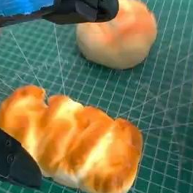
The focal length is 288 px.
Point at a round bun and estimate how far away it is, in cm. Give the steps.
Location: (118, 31)
Edges: (86, 59), (153, 13)
Size in pixels = √((153 - 86)² + (59 - 13)²) = 81 px
True size ≈ 7.9 cm
Depth = focal length × true size / size in pixels = 288 × 7.9 / 81 = 28.1 cm
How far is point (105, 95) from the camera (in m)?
0.27
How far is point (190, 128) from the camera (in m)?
0.24
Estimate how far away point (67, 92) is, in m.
0.27
